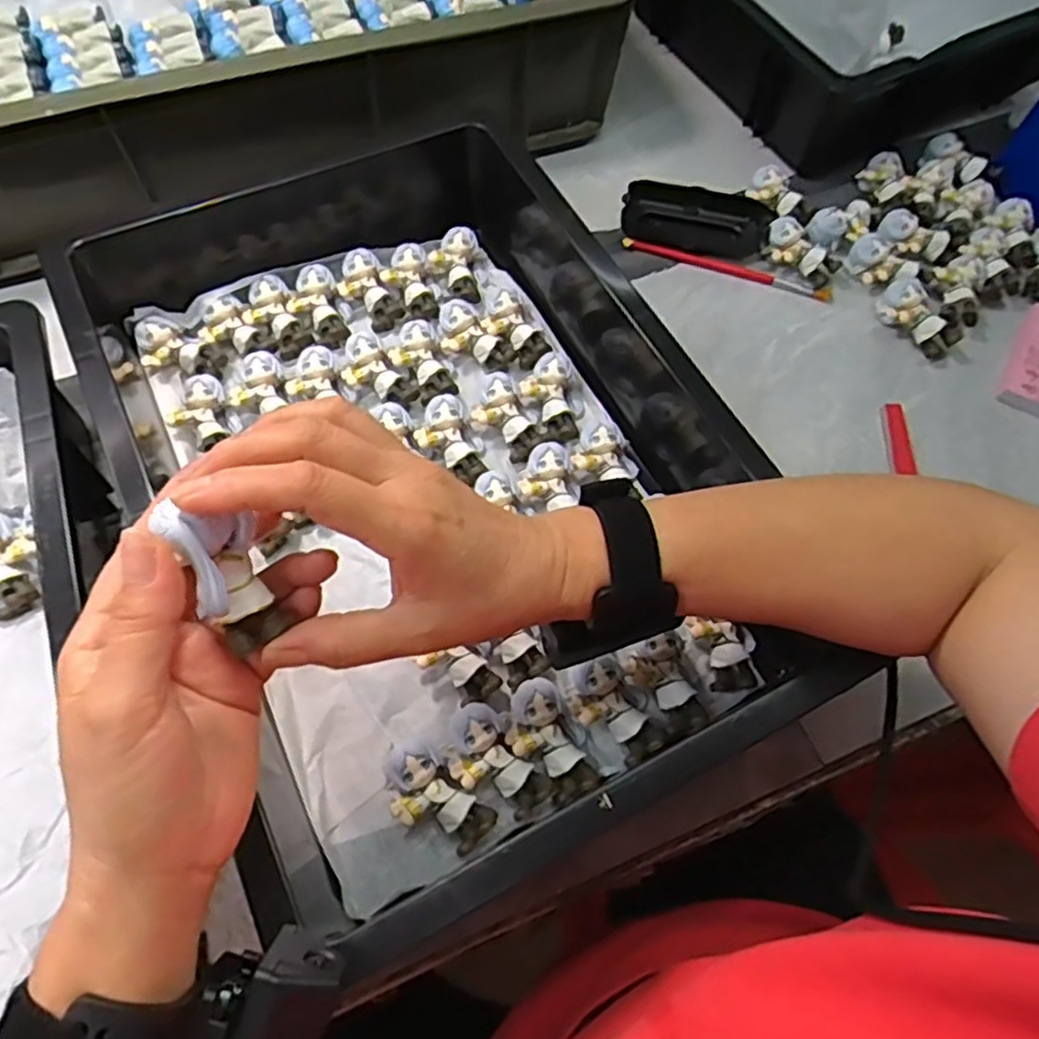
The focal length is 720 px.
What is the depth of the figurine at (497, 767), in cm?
36.8
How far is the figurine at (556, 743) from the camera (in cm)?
37.6
